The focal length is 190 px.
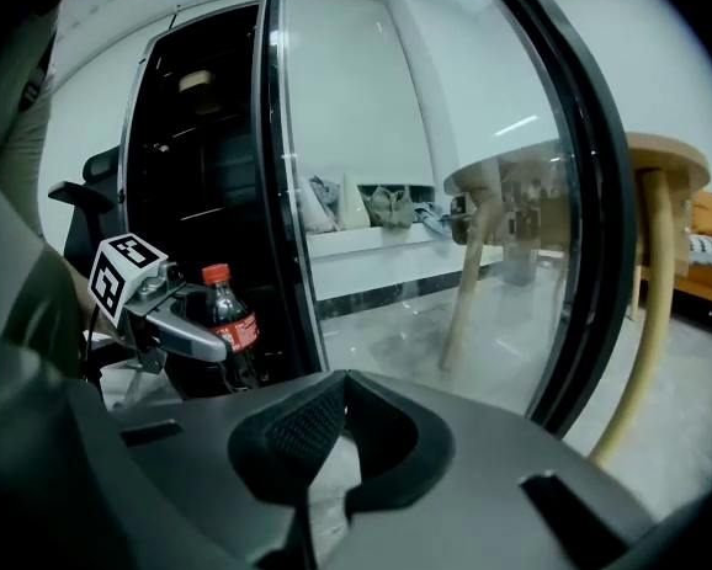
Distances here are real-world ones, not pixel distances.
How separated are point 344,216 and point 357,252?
0.159m

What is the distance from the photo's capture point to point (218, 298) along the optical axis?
159mm

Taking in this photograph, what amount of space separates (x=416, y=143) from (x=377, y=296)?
1.013m

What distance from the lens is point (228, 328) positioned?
15.7 cm

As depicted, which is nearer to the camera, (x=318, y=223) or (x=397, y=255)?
(x=318, y=223)

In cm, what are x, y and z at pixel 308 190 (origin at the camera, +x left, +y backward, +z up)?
(17.6, -63.8, 35.7)

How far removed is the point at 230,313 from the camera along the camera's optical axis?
6.37 inches

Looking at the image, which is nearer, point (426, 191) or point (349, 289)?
point (349, 289)

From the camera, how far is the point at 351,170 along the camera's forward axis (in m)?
0.923

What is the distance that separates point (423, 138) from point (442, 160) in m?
0.210

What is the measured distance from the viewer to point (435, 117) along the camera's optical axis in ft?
2.908

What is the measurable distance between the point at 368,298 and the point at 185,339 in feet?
2.347

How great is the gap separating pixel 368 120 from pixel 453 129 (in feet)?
1.641

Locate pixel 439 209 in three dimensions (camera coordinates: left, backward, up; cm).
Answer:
(-42.3, -86.1, 37.7)

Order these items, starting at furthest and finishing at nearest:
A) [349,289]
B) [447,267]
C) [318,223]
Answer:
[447,267]
[349,289]
[318,223]

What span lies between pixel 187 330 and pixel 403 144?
1.314m

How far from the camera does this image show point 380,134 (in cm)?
91.7

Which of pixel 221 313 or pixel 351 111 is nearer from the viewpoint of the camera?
pixel 221 313

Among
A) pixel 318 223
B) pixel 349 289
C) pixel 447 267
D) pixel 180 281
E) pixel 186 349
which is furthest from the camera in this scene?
pixel 447 267

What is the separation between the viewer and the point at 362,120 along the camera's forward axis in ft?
2.852

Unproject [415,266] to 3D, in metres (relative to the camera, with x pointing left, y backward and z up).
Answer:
(-0.281, -0.851, 0.086)

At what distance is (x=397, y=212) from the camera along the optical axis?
699 mm

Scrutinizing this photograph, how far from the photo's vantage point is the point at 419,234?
807mm
